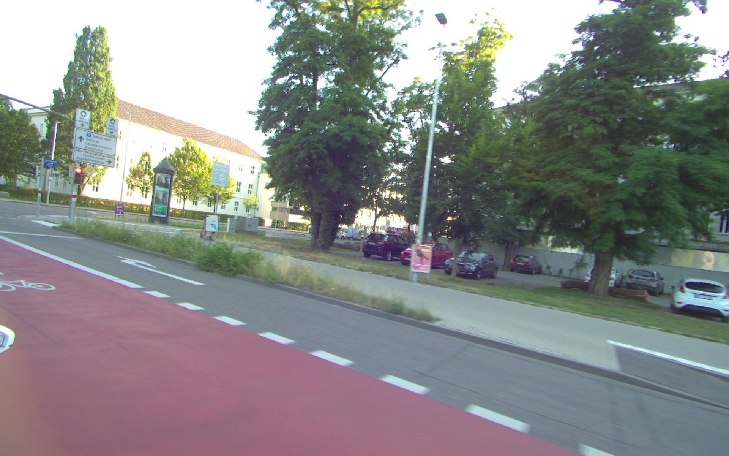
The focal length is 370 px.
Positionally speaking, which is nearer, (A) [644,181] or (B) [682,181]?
(A) [644,181]

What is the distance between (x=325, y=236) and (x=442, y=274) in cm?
727

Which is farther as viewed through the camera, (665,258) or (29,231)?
(665,258)

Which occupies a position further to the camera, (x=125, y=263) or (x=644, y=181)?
(x=644, y=181)

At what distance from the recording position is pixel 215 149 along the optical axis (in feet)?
241

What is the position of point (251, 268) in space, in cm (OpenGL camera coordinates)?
(-320, -82, -1046)

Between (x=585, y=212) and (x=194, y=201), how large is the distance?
180 feet

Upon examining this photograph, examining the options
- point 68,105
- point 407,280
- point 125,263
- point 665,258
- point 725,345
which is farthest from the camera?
point 68,105

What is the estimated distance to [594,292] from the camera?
18267 millimetres

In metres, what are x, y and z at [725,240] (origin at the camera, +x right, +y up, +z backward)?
(31.25, -0.21, -32.55)

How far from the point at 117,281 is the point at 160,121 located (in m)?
70.7

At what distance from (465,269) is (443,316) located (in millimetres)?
11084

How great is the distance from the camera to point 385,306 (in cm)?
825

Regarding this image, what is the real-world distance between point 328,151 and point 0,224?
50.0 feet

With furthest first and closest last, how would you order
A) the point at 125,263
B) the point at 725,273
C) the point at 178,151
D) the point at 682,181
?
the point at 178,151, the point at 725,273, the point at 682,181, the point at 125,263

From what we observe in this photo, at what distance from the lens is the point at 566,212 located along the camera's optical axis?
16978 mm

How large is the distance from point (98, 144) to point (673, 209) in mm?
26346

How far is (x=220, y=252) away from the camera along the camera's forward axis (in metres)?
11.2

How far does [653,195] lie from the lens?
14.7m

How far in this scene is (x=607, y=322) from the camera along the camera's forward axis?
9.68 metres

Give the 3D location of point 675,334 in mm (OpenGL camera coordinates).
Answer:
(7488, -2256, -9073)

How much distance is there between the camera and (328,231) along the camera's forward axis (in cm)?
2187

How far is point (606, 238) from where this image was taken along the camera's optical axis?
15.8m
